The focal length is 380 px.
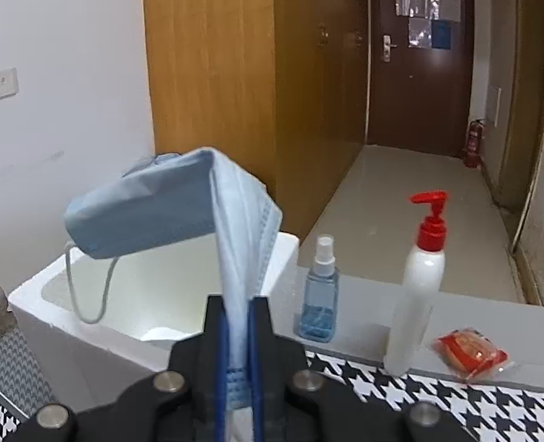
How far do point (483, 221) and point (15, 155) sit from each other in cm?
261.4

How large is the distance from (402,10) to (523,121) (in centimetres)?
168.5

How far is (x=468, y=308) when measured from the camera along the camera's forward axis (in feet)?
1.523

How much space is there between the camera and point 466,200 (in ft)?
8.524

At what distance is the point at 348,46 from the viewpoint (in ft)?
8.209

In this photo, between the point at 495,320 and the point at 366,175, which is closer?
the point at 495,320

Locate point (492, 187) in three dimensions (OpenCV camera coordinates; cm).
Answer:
(177.3, -24.6, 266.3)

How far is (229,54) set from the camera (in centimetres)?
134.2

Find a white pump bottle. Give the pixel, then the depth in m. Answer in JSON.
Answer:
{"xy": [419, 294], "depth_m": 0.327}

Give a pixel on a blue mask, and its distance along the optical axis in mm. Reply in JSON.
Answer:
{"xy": [173, 208], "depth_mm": 157}

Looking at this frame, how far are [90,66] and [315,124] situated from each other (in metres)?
1.159

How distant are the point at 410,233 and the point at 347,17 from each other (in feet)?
5.001

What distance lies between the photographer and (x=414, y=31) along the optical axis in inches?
123.80

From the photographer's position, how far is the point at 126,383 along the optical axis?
207 mm

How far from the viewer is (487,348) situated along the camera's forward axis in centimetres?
36.3

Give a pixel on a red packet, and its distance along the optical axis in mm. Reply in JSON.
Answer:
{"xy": [472, 354], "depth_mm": 363}

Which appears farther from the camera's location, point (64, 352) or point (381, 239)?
point (381, 239)

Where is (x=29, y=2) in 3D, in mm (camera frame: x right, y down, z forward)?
(-752, -692, 871)

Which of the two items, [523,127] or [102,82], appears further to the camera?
[523,127]

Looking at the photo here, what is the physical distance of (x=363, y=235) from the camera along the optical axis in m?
2.159

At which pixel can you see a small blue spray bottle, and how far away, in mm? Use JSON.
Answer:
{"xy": [319, 294], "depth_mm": 407}
